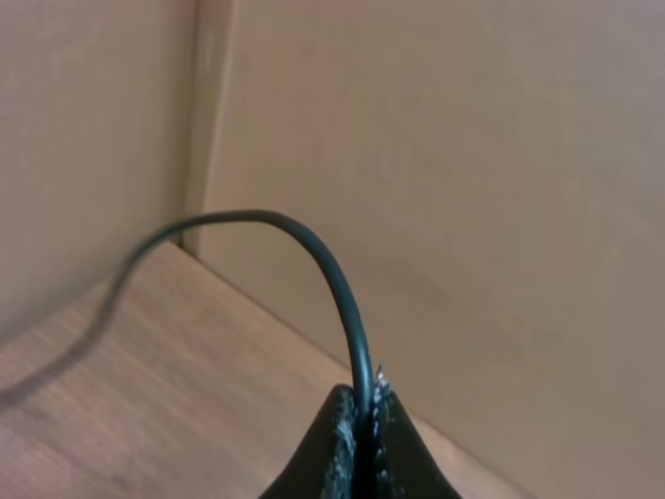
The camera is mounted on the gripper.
(1) Which would the camera see as farther away: the spot at pixel x=291, y=126 or the spot at pixel x=248, y=308?
Solution: The spot at pixel x=248, y=308.
(2) Which would the camera see as farther away: the spot at pixel x=46, y=333 or the spot at pixel x=467, y=147?
Solution: The spot at pixel x=46, y=333.
(3) Which would the camera see as farther away: the spot at pixel x=223, y=341 or the spot at pixel x=493, y=279?
Solution: The spot at pixel x=223, y=341.
(4) How far off is the spot at pixel x=597, y=406 from whoever took this picture? (Unit: centimeters)
Solution: 42.3 centimetres.
(5) How far apart are the spot at pixel x=291, y=126 and the spot at pixel x=248, y=308 in real space, point to point? (Unit: centimeters)
Solution: 27.9 centimetres.
(6) Compute the norm of the vector from the spot at pixel x=46, y=333 to the spot at pixel x=493, y=279. (Unit: centimeters)
Solution: 50.2 centimetres.
